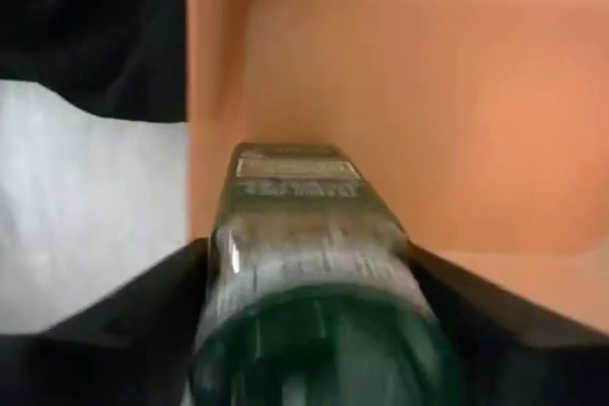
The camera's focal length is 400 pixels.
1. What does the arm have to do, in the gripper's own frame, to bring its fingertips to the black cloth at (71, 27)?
Left 7.2 cm, then up 6.1 cm, then forward 3.9 cm
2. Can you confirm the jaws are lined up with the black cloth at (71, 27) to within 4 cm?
No
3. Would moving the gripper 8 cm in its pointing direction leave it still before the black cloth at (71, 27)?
No
